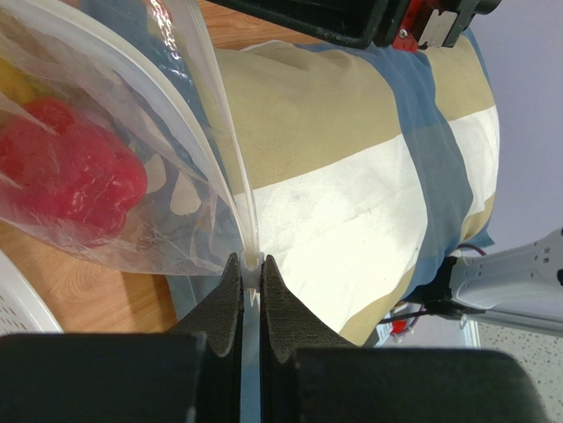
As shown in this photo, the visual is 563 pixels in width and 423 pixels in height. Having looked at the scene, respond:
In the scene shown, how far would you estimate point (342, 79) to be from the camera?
0.33 m

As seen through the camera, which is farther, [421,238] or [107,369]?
[421,238]

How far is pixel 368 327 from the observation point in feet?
1.20

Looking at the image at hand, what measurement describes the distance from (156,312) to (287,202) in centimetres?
18.1

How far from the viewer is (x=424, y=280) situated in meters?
0.45

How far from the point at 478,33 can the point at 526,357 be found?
2260mm

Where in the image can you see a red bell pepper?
(60, 180)

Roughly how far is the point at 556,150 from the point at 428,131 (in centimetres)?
39.1

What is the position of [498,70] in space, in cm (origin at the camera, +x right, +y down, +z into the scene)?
(37.3, -24.2, 68.1)

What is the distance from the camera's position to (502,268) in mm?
464

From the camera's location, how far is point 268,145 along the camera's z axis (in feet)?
0.89

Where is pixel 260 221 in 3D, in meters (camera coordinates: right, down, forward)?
(-0.016, 0.007, 0.276)

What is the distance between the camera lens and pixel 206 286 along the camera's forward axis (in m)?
0.31

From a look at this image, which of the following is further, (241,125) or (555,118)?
(555,118)

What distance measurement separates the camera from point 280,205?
0.914 ft

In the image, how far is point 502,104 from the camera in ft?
2.28

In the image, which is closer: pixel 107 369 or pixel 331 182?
pixel 107 369

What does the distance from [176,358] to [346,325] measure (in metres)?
0.32
